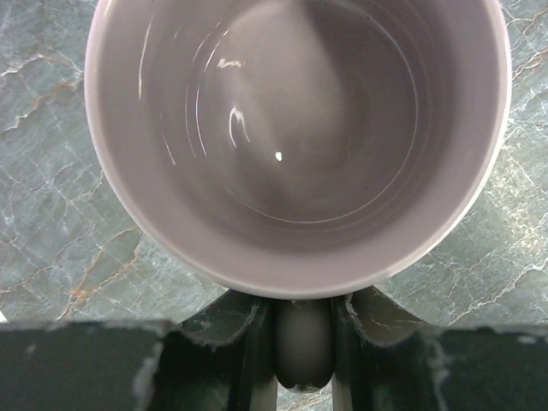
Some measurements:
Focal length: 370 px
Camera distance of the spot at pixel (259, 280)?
3.4 inches
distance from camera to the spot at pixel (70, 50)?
7.6 inches
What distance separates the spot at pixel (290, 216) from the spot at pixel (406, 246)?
2.4 inches
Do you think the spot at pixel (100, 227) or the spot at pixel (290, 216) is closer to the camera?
The spot at pixel (290, 216)
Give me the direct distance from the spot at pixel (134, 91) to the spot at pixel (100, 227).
5.5 inches
